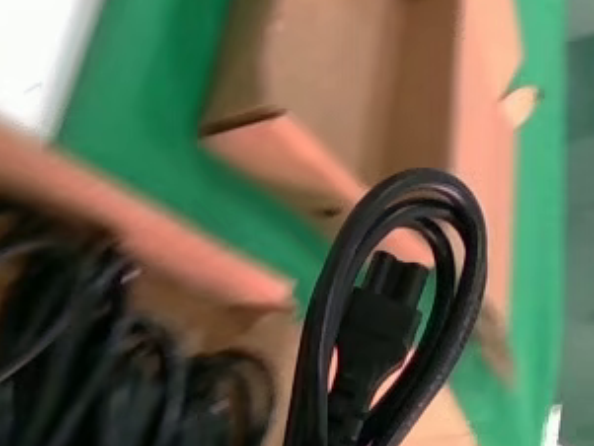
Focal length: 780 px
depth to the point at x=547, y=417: 706 millimeters
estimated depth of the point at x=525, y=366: 689 millimeters
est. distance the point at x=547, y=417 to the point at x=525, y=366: 58 millimeters
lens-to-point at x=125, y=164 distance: 356 millimeters
